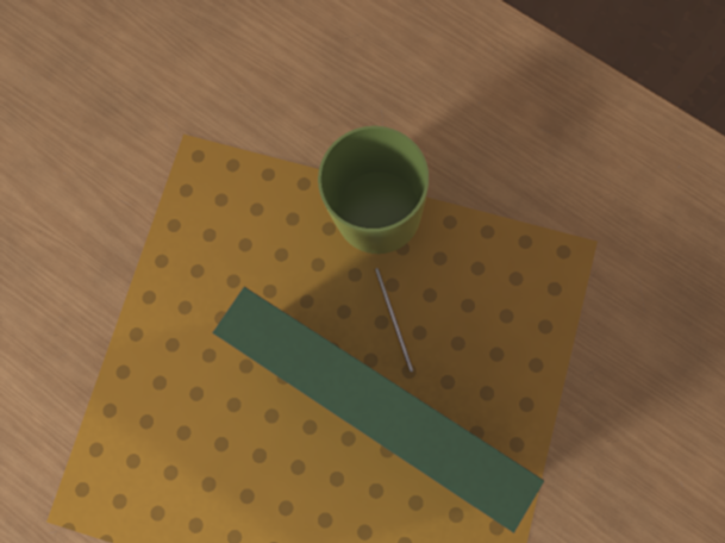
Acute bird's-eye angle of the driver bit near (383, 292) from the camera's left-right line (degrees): 72
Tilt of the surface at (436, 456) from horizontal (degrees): 0
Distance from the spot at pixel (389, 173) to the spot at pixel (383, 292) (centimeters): 8
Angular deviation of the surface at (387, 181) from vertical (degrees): 90
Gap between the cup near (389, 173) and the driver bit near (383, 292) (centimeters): 1
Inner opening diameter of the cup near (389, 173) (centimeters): 6
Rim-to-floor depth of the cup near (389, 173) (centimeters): 7
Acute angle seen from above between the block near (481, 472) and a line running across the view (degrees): 33
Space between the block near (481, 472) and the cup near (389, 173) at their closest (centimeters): 6
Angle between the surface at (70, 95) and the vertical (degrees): 90
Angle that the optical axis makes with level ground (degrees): 78
